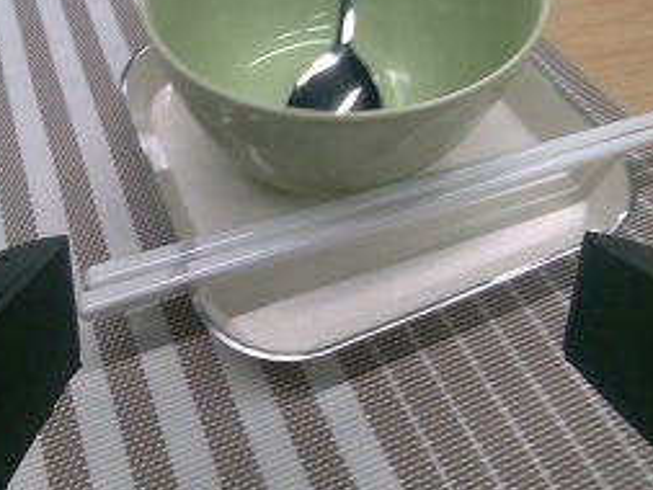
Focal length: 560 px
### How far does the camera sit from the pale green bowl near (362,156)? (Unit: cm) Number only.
15.5

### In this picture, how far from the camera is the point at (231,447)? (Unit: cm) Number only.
16.0

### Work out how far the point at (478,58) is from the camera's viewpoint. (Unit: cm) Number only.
19.7

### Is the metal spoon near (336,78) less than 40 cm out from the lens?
Yes

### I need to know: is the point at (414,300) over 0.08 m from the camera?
Yes

